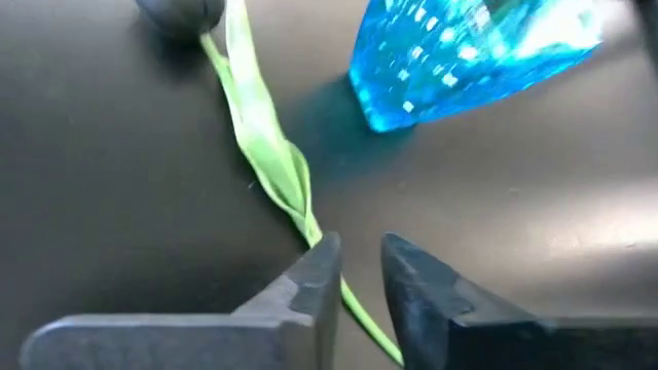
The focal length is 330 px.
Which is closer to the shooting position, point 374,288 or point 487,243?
point 374,288

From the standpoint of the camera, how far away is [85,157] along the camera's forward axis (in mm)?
133

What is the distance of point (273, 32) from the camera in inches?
7.13

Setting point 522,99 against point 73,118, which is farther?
point 522,99

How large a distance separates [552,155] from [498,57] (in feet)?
0.666

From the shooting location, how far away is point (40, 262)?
120mm

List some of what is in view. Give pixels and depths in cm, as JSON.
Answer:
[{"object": "blue vase", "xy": [464, 57], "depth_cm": 11.2}]

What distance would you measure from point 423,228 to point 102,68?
179 mm

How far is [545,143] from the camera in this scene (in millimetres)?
269

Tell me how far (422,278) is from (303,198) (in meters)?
0.090

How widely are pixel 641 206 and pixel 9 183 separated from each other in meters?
0.451

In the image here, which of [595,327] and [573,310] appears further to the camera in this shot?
[573,310]

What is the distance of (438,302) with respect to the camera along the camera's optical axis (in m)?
0.062

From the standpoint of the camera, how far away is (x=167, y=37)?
15.5 centimetres

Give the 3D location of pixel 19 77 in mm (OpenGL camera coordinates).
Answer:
(-124, 44, -131)

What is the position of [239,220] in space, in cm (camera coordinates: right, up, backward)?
(-4.1, -1.4, -14.7)

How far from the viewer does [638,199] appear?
31.0 cm

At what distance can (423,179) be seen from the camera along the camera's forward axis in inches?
8.06
